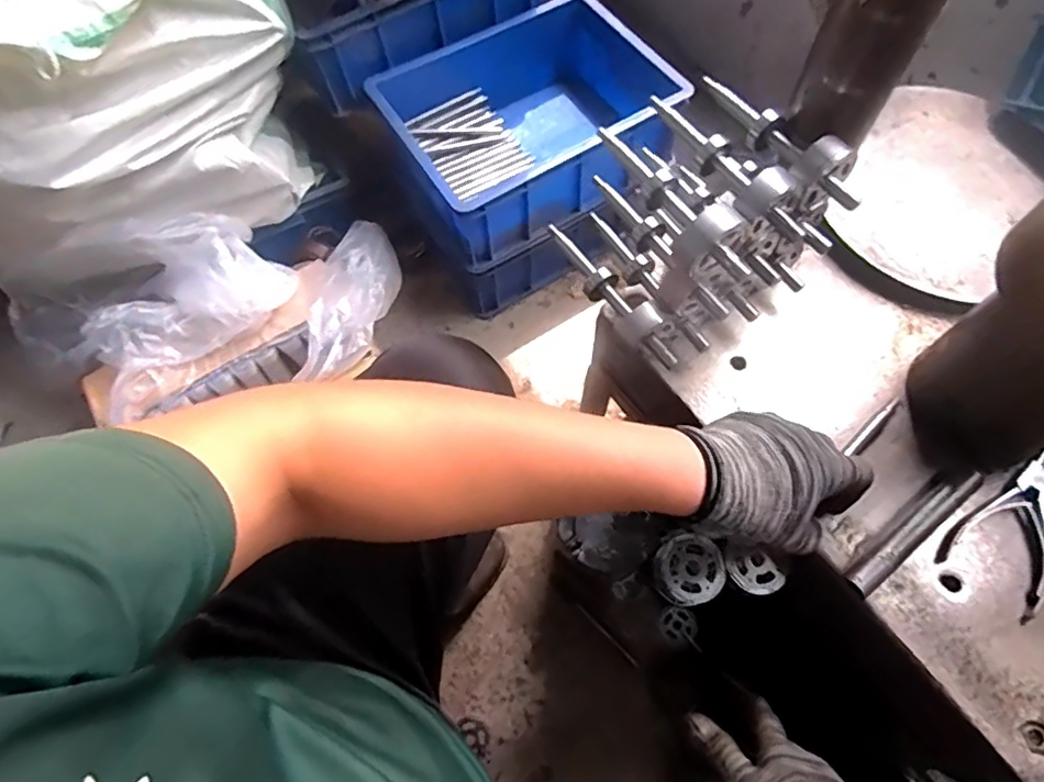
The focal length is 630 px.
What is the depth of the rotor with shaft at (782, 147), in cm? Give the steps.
Edges: (701, 80), (849, 171)
Physical span ≈ 13.0 cm
Span in the image = √((849 - 701)² + (171 - 80)²) = 174 px
Distance from the camera = focal length × physical span / span in the image = 630 × 13.0 / 174 = 47.1 cm
